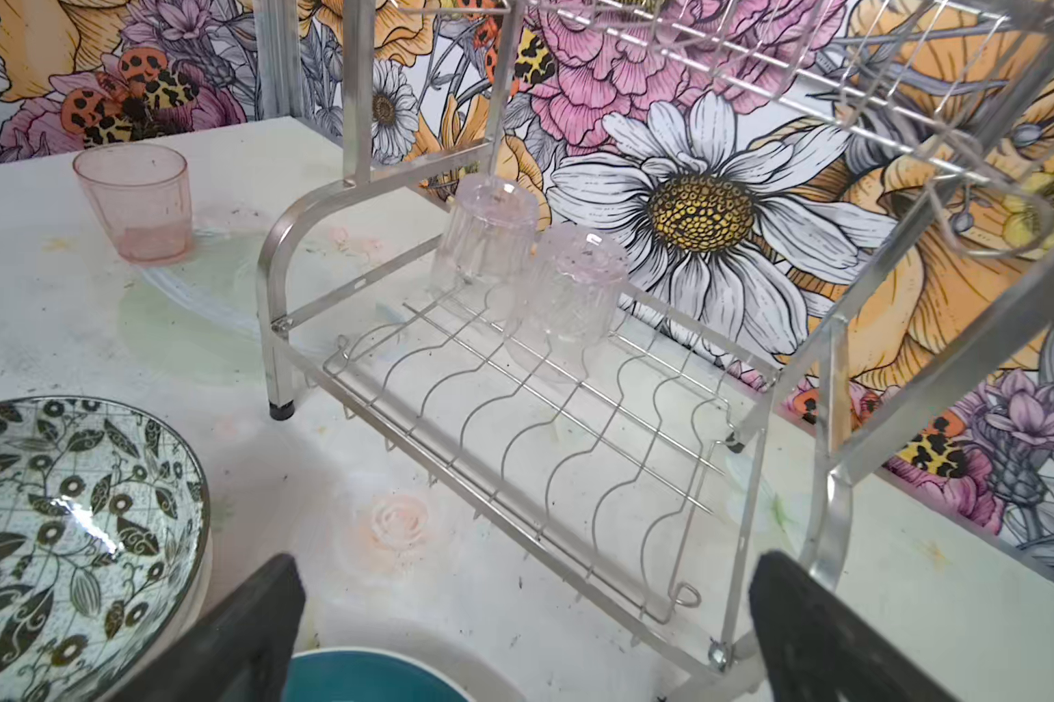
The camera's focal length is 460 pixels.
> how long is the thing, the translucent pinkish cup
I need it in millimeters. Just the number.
99
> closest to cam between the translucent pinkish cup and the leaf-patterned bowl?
leaf-patterned bowl
